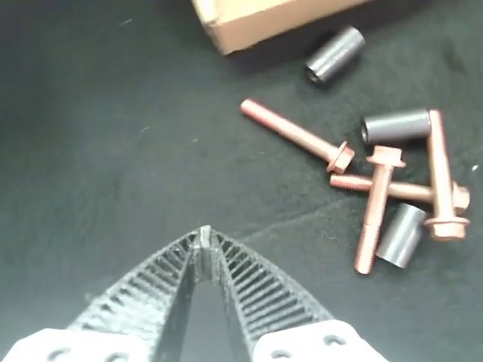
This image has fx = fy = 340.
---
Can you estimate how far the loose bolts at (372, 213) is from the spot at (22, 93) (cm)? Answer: Approximately 27.6 cm.
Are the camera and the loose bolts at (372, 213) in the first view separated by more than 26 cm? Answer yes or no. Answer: No.
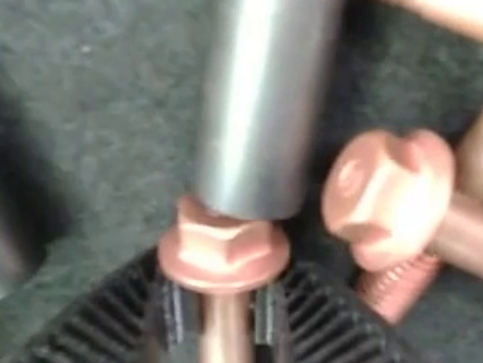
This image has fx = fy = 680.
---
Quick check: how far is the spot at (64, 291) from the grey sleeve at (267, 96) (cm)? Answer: Approximately 7.3 cm.
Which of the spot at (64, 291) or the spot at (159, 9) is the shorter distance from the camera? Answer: The spot at (159, 9).
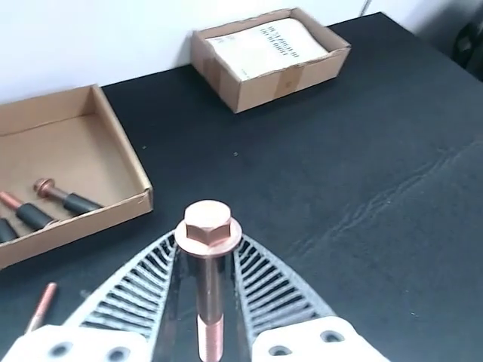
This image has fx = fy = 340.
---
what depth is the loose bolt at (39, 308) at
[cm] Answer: Approximately 34.3 cm.
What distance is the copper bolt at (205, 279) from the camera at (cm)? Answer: Approximately 12.6 cm.
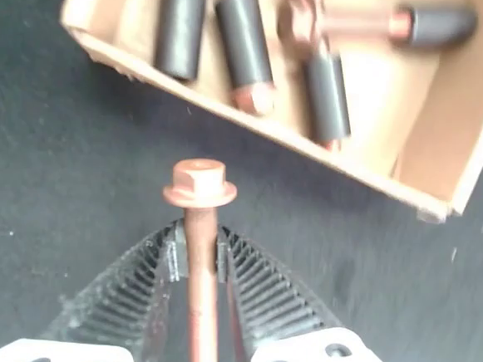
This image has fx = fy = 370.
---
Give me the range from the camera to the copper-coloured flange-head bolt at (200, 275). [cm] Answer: Approximately 12.9 cm.
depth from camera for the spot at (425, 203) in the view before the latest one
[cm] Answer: Approximately 49.0 cm.
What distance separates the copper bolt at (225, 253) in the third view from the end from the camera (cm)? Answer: Approximately 10.9 cm.
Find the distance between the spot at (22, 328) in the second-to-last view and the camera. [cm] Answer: Approximately 33.2 cm.
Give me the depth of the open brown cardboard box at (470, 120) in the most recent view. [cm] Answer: Approximately 16.4 cm.
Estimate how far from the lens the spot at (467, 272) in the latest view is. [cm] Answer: Approximately 19.4 cm.
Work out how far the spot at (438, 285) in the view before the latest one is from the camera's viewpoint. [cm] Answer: Approximately 40.4 cm.
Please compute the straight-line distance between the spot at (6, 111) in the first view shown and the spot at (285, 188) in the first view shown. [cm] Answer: Approximately 23.4 cm.
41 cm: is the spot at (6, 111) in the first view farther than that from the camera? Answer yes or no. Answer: No.
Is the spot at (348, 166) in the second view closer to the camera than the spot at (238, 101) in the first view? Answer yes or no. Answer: Yes.
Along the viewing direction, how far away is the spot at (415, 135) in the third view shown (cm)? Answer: Approximately 59.2 cm.
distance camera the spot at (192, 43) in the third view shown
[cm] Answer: Approximately 62.0 cm.
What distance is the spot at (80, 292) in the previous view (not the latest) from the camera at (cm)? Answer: Approximately 36.0 cm.
